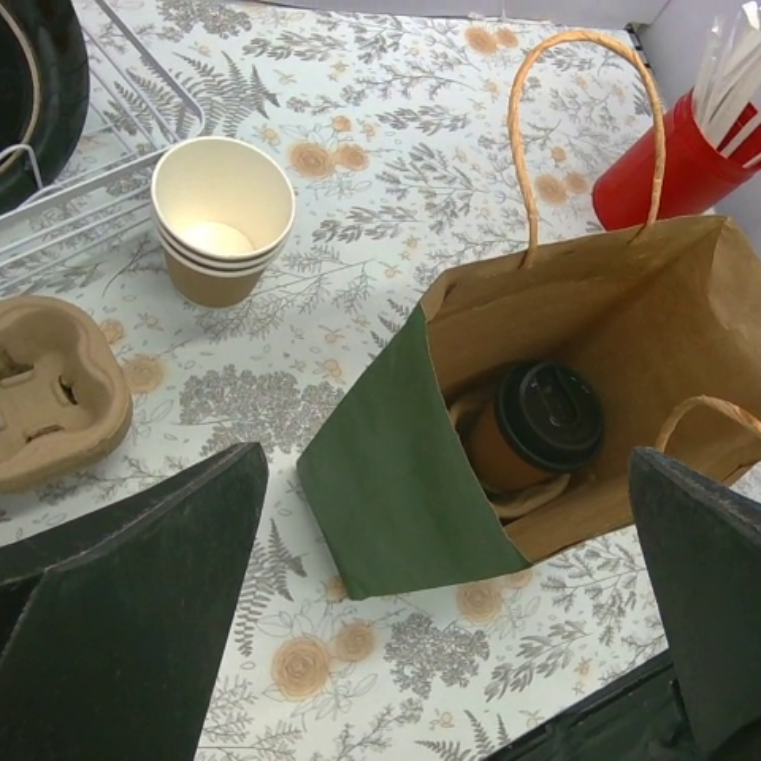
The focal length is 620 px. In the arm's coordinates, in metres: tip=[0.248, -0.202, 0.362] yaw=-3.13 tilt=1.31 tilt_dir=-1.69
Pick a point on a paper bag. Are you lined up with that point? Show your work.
Paper bag: pixel (665, 309)
Spot straight below the gripper: (242, 585)
Gap right in the picture ≈ 0.209 m
Gap up in the picture ≈ 0.159 m
Picture right, in the arm's axes = (cos(yaw), sin(yaw)) = (cos(-3.13), sin(-3.13)) = (-1.000, -0.012)
Picture up, in the arm's axes = (-sin(yaw), cos(yaw)) = (0.012, -1.000)
Move = gap right · picture right + gap up · picture up = 0.209 · (-1.000, -0.012) + 0.159 · (0.012, -1.000) = (-0.207, -0.162) m
New position = tip + move = (0.248, -0.202) + (-0.207, -0.162) = (0.041, -0.364) m
Distance to move = √((-0.207)² + (-0.162)²) = 0.263 m
Lined up (within 0.02 m)? 0.263 ≥ 0.02, so no
